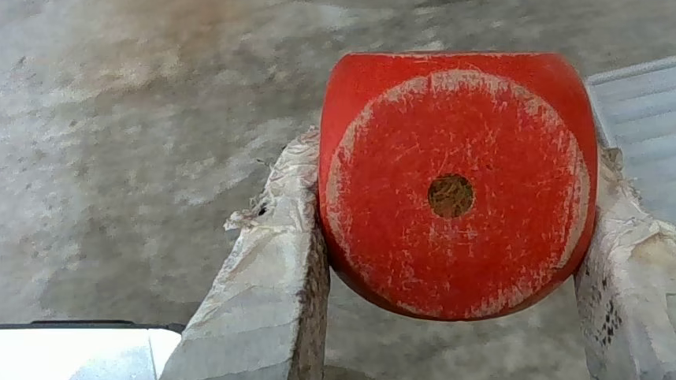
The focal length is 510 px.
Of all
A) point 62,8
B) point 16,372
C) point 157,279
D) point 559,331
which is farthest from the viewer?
point 62,8

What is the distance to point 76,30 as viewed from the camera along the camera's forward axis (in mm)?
900

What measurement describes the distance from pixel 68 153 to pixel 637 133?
83.5 centimetres

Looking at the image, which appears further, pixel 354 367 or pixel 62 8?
pixel 62 8

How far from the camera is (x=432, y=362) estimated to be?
2.045 feet

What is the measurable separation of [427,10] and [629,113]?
1.126ft

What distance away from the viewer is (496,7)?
766 mm

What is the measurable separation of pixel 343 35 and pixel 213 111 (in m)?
0.233

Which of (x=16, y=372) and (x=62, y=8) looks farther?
(x=62, y=8)

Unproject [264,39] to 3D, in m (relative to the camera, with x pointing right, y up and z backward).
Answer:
(-0.115, 0.239, -0.824)

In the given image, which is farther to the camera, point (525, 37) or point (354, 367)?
point (525, 37)

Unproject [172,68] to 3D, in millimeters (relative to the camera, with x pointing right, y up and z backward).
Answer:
(-259, 193, -838)

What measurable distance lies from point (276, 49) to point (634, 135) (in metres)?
0.551

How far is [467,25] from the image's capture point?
76.5 cm

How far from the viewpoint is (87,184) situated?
796 millimetres

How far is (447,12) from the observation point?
30.66 inches

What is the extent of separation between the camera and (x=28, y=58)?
897 mm

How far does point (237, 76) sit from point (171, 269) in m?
0.304

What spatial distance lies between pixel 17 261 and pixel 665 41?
39.08 inches

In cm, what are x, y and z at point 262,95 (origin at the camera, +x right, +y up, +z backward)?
(-11.2, 14.5, -79.1)

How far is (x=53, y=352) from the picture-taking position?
45.3 centimetres

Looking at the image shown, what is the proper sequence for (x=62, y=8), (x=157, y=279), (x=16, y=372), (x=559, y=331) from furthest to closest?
(x=62, y=8)
(x=157, y=279)
(x=559, y=331)
(x=16, y=372)

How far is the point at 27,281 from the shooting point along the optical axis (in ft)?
2.506
